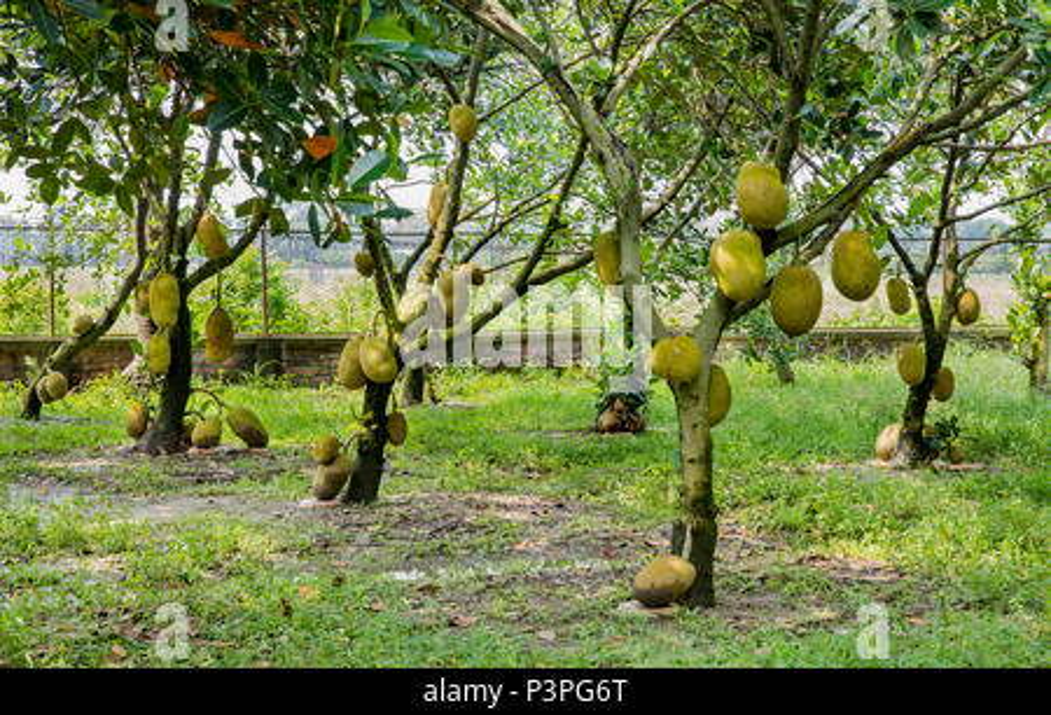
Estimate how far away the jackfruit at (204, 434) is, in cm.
633.2
